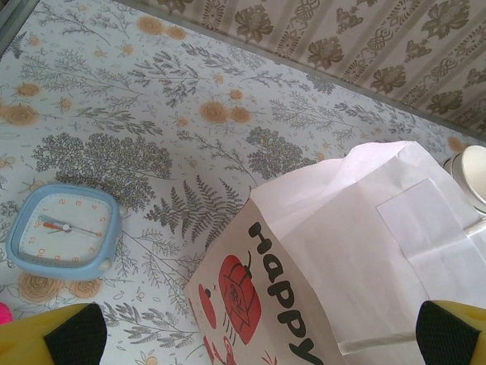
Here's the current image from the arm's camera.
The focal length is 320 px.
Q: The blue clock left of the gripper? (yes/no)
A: Yes
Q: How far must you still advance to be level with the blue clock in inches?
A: 7.8 inches
